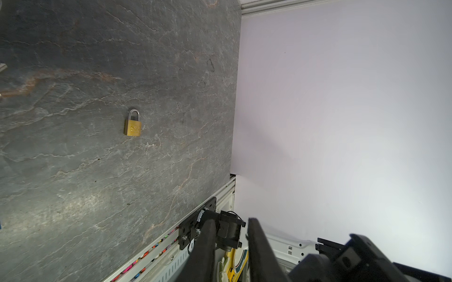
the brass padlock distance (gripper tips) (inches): 9
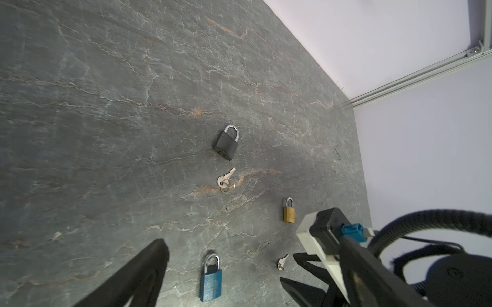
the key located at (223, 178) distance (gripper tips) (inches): 6
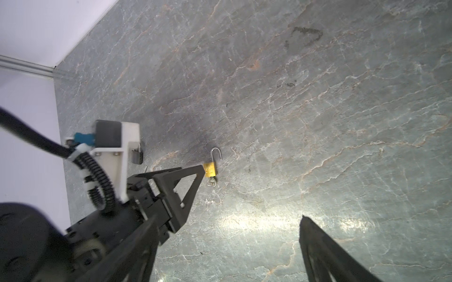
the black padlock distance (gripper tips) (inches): 15
